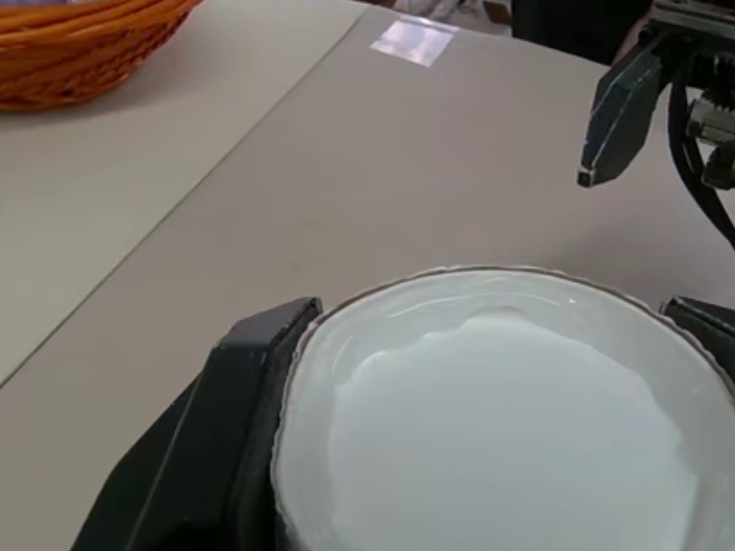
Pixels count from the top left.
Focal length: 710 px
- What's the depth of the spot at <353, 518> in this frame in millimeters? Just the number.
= 62
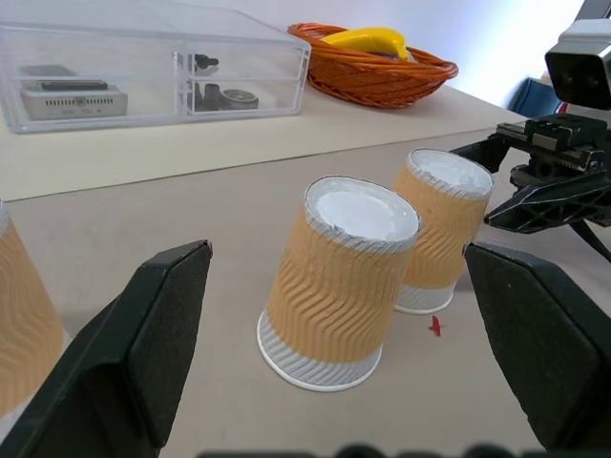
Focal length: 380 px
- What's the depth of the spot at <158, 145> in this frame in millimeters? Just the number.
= 360
